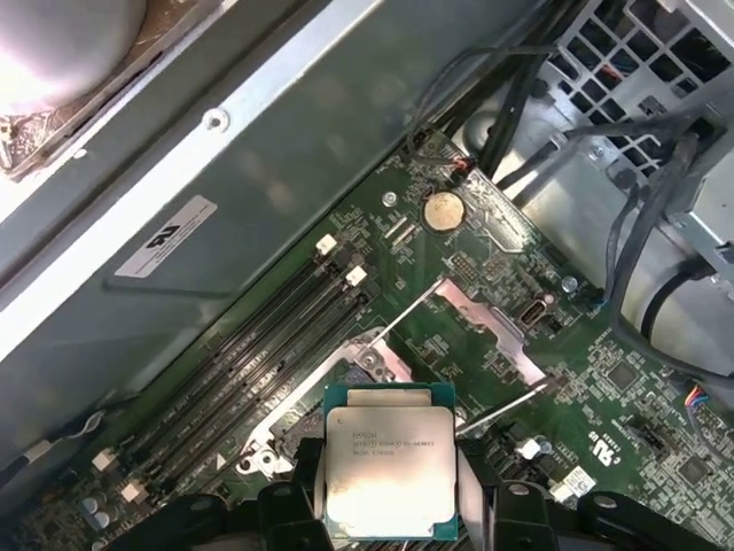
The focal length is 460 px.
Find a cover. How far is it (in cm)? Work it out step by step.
Location: (487, 327)
Endpoints: (446, 280), (543, 377)
Size in the image = √((543 - 446)² + (377 - 280)²) = 137 px
Physical size ≈ 6.9 cm
Depth = focal length × physical size / size in the image = 460 × 6.9 / 137 = 23.2 cm
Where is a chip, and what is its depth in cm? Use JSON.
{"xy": [389, 465], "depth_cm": 14.9}
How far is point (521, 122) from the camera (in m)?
0.25
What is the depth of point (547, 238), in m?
0.23
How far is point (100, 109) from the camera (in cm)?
25.8
